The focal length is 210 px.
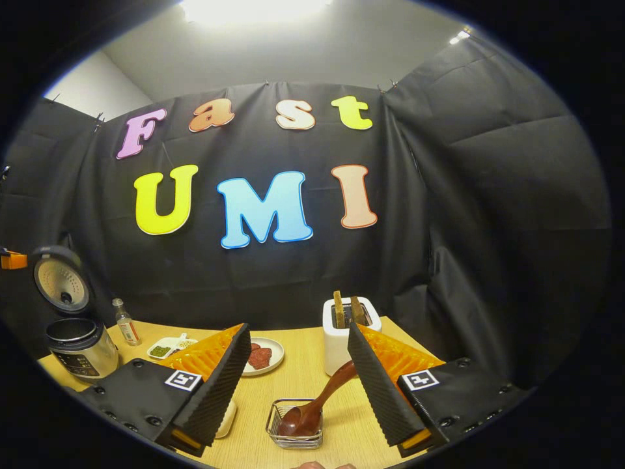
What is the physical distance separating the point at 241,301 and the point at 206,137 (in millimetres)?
804

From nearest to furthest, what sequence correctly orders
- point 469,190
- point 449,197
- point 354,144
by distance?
point 469,190
point 449,197
point 354,144

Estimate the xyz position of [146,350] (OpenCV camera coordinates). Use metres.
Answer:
(-0.543, 0.432, 0.414)

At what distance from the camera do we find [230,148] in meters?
0.77

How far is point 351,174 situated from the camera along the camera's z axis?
34.15 inches

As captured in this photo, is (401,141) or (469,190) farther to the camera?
(401,141)

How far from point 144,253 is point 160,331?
14.70 inches

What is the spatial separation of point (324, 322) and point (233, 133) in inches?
34.94

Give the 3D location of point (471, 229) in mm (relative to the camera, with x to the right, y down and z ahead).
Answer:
(627, -26, 644)

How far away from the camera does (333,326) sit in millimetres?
404

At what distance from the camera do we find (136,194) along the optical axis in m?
0.65

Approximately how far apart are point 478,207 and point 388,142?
0.57 m

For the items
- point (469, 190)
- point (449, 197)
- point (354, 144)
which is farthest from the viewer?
point (354, 144)

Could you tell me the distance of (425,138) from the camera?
0.81 m

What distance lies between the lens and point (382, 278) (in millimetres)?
861

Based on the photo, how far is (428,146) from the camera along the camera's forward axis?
813 millimetres

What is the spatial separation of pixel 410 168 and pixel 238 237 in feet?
2.78

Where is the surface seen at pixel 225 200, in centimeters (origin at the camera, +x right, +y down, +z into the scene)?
(-33.5, -15.2, 74.8)

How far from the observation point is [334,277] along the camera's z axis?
811 mm

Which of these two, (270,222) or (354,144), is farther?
(354,144)

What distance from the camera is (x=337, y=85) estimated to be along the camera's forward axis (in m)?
0.93

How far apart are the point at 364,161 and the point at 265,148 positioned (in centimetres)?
45.0

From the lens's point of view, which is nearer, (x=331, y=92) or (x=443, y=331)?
(x=443, y=331)
